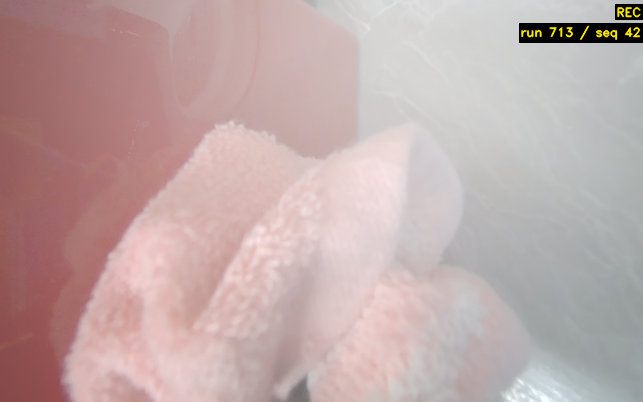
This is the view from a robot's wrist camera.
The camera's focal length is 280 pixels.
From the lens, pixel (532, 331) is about 10.1 cm away.
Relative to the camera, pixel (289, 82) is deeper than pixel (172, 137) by 2.6 cm.
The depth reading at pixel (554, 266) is 9.5 cm.
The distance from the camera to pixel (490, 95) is 10.2 cm.
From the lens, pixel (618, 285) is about 8.6 cm away.
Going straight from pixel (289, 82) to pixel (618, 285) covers 12.8 cm.
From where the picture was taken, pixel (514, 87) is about 9.8 cm away.
